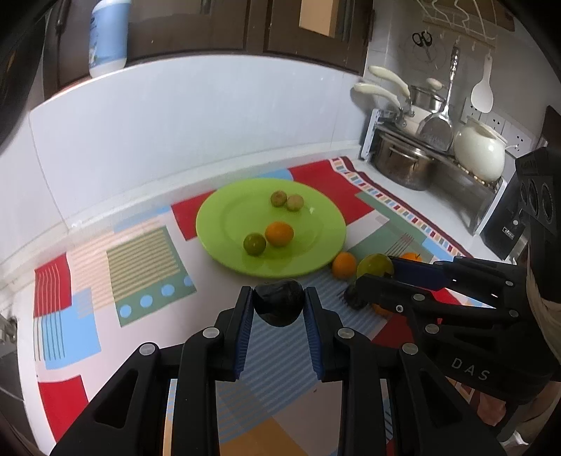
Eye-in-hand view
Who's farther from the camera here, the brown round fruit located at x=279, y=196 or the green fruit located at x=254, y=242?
the brown round fruit
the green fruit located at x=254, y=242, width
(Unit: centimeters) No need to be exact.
3 centimeters
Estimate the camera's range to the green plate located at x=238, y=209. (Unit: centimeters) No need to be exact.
34 centimeters
